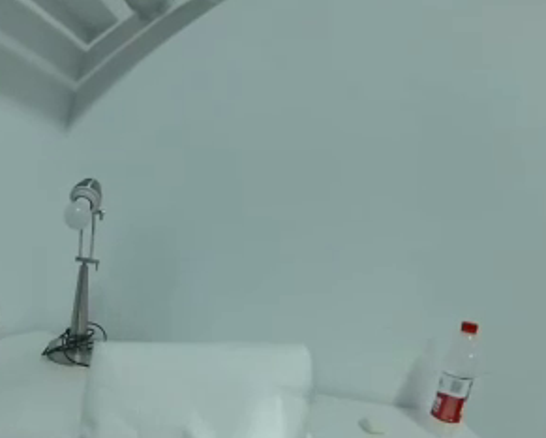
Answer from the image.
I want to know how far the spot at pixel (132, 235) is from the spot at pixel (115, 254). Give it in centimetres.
Estimated: 7.5 centimetres.

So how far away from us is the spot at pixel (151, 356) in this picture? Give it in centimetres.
Looks like 8.3 centimetres.

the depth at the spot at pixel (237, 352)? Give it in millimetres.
Somewhere near 89 millimetres.

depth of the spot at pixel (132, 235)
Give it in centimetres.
I'd estimate 71.0 centimetres.

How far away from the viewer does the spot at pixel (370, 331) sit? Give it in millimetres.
The spot at pixel (370, 331) sits about 617 millimetres away.

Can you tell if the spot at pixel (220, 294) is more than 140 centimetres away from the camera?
no

